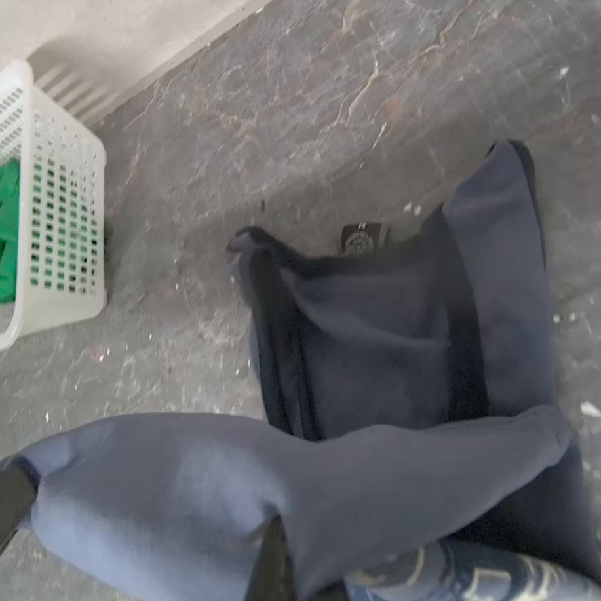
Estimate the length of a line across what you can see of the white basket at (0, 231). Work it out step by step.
True size ≈ 26.3 cm
Edge pixels: (0, 73), (0, 350)
Size in pixels = 350 − 73 = 277 px
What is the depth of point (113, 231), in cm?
48.7
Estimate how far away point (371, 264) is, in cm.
30.4
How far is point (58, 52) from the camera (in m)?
0.468
